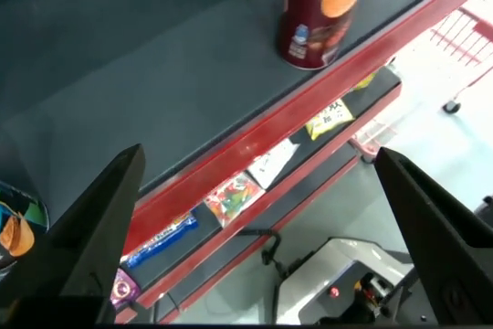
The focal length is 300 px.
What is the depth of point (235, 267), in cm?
107.2
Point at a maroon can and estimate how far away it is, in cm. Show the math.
Location: (316, 19)
Edges: (278, 34), (343, 34)
Apparent span = 343 - 278 = 65 px
Real span ~ 5.9 cm
Depth = focal length * real span / apparent span = 300 * 5.9 / 65 = 27.2 cm
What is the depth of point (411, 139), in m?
1.288
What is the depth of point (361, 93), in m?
0.782
